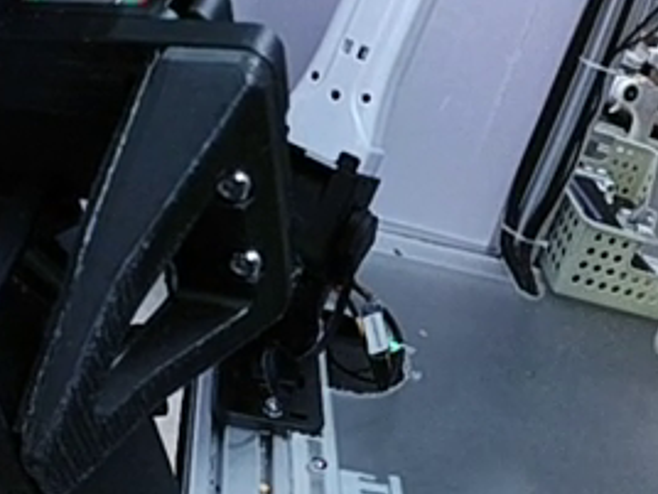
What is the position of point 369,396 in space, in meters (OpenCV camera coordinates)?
(0.028, 0.101, 0.584)

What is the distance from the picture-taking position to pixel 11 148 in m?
0.179

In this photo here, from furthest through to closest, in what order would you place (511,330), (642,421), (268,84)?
1. (511,330)
2. (642,421)
3. (268,84)

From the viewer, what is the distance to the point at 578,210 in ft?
2.515

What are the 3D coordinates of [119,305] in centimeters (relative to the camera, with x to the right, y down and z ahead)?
(-3.3, 1.0, 13.4)

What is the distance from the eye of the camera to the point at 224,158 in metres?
0.150

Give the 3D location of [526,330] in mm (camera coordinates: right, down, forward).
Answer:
(168, 72, 724)

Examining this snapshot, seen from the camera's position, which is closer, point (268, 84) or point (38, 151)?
point (268, 84)

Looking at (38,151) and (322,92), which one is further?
(322,92)

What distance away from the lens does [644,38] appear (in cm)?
70.9

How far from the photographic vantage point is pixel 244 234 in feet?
0.553

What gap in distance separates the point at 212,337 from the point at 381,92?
0.351 metres

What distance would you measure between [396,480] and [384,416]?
0.059 meters

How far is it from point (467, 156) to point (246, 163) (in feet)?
2.141

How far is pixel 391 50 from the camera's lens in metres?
0.494

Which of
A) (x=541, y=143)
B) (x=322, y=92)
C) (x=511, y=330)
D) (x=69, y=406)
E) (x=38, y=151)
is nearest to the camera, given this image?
(x=69, y=406)

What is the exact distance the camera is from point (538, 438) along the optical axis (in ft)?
1.969

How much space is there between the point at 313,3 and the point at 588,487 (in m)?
0.438

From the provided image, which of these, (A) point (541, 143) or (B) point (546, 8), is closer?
(B) point (546, 8)

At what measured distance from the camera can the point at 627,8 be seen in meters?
0.707

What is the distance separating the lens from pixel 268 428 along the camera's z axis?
521mm

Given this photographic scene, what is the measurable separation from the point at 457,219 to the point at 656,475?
31.7 centimetres

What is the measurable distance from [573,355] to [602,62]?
0.829 ft
